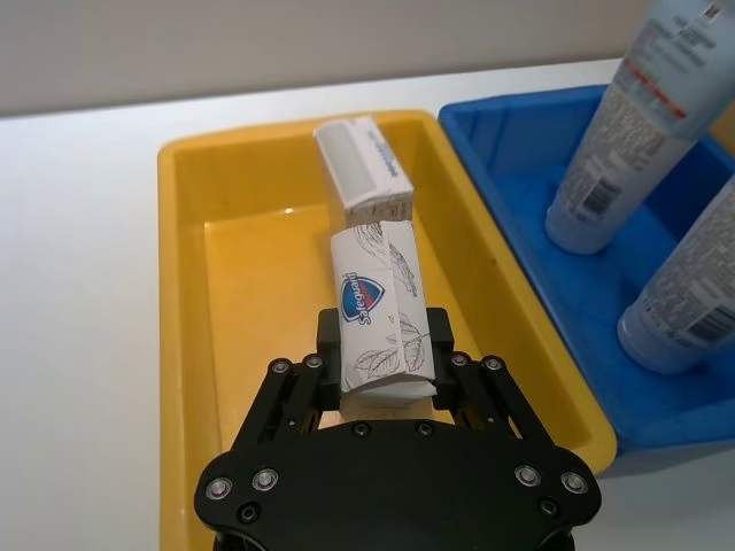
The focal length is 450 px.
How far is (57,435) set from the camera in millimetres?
254

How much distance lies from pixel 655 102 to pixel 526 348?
148 millimetres

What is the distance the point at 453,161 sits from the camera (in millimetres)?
293

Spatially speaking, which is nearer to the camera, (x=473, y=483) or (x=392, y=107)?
(x=473, y=483)

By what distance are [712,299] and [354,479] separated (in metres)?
0.221

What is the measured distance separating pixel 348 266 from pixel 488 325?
0.452ft

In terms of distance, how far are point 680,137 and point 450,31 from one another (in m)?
0.249

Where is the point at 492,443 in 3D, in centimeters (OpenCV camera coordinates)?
(3.2, 4.2, 11.3)

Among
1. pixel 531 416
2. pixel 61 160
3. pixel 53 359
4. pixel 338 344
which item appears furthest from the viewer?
pixel 61 160

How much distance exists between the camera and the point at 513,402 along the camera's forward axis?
141 millimetres

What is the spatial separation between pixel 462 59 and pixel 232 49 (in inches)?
8.71

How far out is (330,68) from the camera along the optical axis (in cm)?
41.2

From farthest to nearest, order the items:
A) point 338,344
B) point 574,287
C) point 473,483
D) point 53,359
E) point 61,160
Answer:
point 61,160 → point 574,287 → point 53,359 → point 338,344 → point 473,483

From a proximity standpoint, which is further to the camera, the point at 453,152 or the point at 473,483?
the point at 453,152

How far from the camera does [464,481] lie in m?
0.102

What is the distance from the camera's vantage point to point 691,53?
215 mm

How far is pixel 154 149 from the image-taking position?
0.381m

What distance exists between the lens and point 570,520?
0.094 meters

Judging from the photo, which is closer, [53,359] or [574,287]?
[53,359]

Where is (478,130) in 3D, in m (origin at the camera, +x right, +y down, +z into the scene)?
(0.083, -0.109, 0.337)

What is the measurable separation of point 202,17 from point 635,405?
40.6 cm

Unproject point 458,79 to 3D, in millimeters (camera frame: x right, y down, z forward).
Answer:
(93, -198, 455)

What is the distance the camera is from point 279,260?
1.076ft
